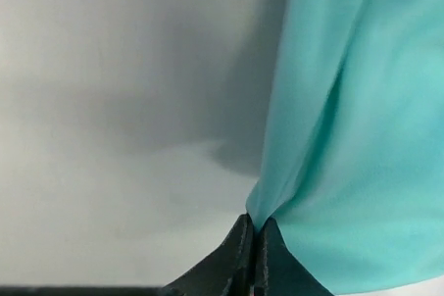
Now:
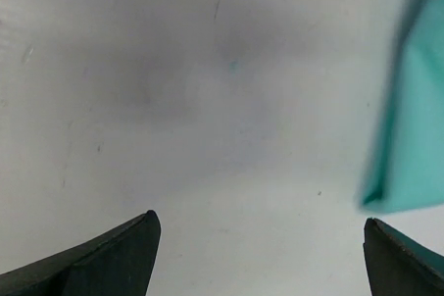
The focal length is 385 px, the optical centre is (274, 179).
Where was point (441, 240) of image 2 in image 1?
out of view
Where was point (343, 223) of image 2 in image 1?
hidden
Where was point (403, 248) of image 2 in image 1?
on the gripper
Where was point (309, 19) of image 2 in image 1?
out of view
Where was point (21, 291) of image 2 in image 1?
on the gripper
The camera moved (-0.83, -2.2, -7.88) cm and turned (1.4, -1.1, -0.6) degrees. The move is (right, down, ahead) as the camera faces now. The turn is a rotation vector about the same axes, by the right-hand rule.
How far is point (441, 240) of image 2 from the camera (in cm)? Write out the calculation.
Match in image 1: out of view, so can't triangulate
Depth ≈ 44.1 cm
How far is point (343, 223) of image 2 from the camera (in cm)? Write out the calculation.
Match in image 1: hidden, so can't triangulate
Depth ≈ 33.1 cm
